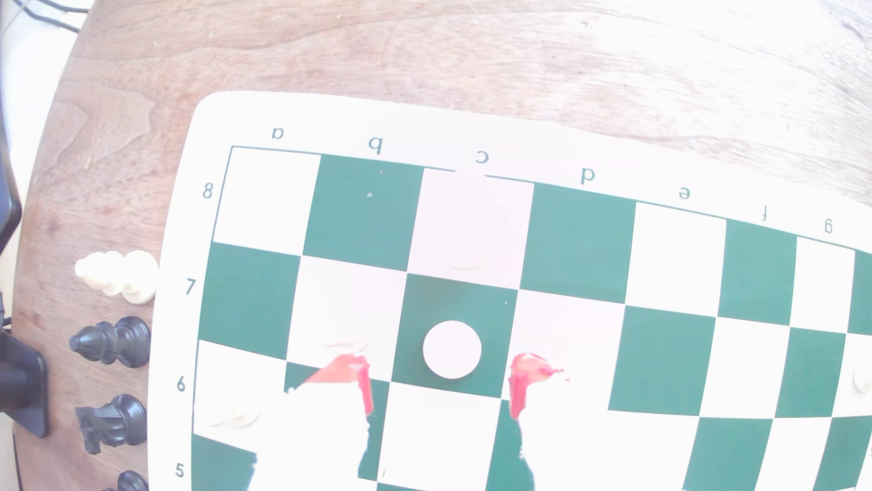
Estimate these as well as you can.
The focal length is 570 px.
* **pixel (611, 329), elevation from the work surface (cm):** 0.0
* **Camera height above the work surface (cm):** 18.8
